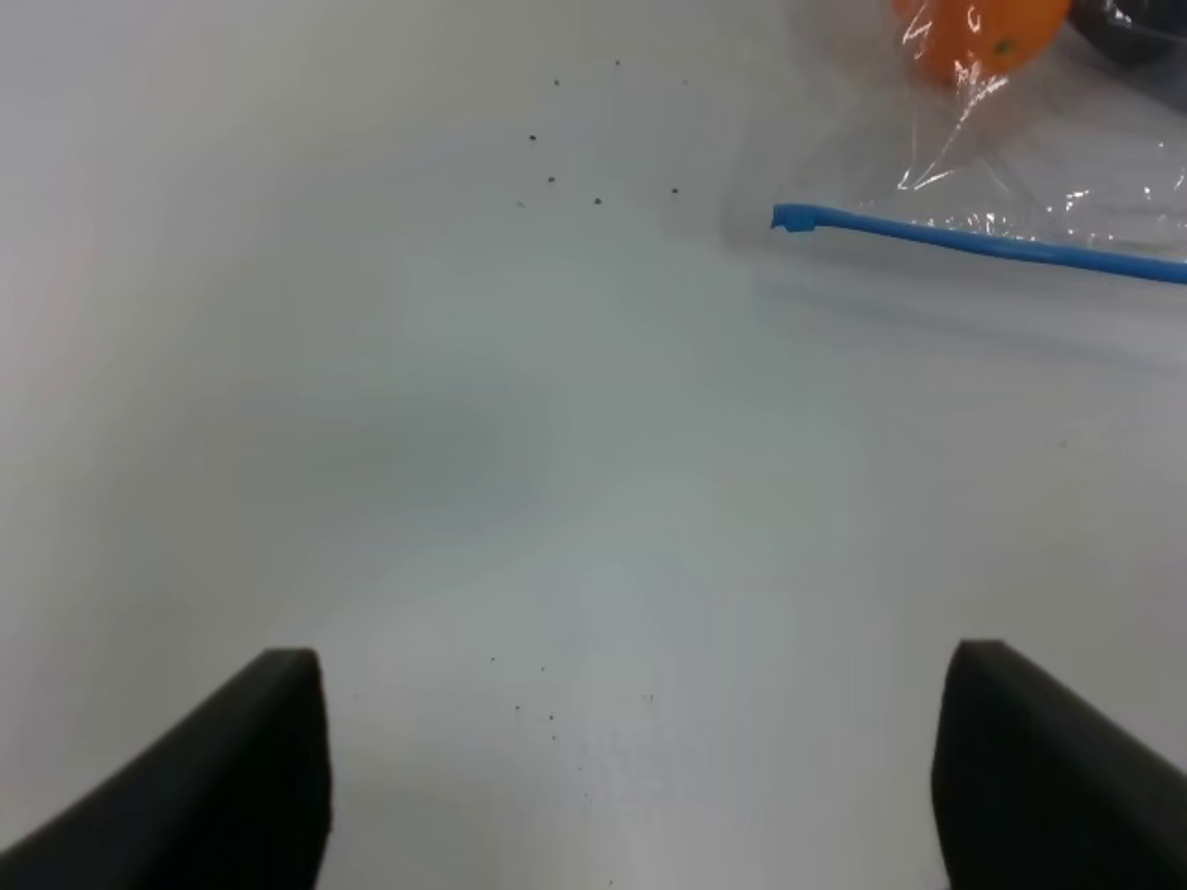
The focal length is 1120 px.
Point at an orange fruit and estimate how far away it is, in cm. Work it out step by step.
Location: (961, 41)
Endpoints: (904, 42), (1050, 42)
Size in the image = 1050 - 904 = 146 px
Real size ≈ 6.7 cm
Distance from the camera = focal length × real size / size in the image = 1120 × 6.7 / 146 = 51.4 cm
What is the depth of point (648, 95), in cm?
52.3
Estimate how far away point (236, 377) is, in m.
0.441
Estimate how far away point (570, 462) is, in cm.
41.9
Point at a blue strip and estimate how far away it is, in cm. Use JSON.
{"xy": [798, 217], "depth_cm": 48.1}
